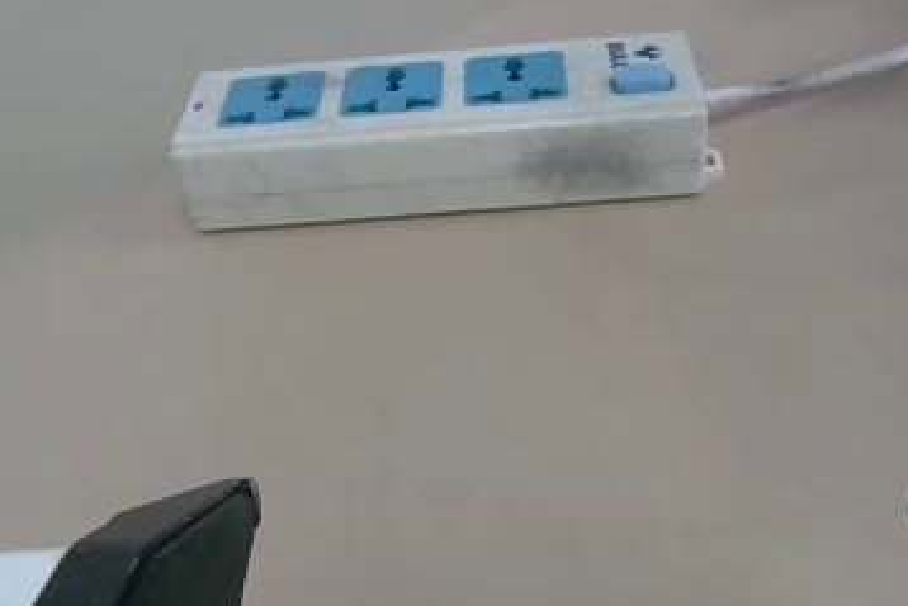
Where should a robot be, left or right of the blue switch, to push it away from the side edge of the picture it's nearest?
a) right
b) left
a

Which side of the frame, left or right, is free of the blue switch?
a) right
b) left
b

